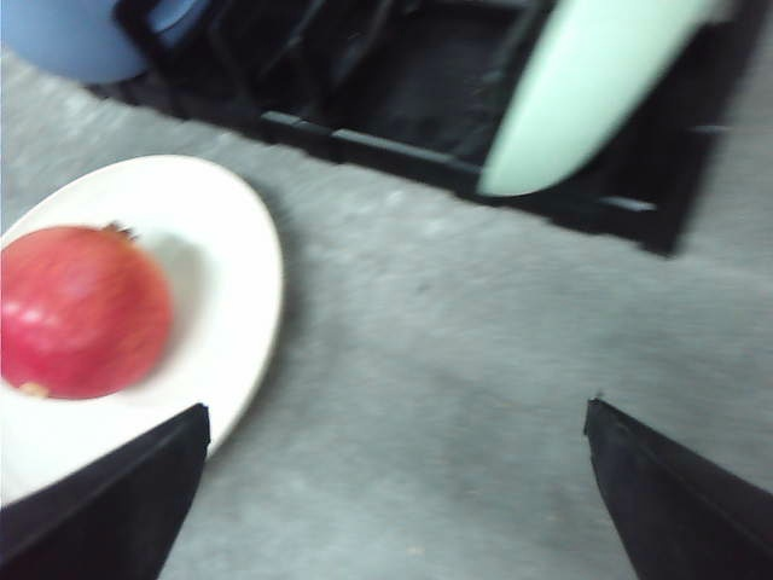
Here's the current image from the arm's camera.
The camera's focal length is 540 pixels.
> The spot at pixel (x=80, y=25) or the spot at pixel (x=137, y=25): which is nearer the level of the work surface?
The spot at pixel (x=137, y=25)
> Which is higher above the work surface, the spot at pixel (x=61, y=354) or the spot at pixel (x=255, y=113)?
The spot at pixel (x=61, y=354)
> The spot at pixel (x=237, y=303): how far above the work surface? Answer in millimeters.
0 millimeters
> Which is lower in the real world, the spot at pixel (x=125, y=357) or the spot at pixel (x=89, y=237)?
The spot at pixel (x=125, y=357)
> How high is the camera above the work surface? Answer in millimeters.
225 millimeters
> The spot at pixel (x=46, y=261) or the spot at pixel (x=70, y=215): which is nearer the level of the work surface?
The spot at pixel (x=70, y=215)
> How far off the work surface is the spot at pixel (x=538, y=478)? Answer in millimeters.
0 millimeters
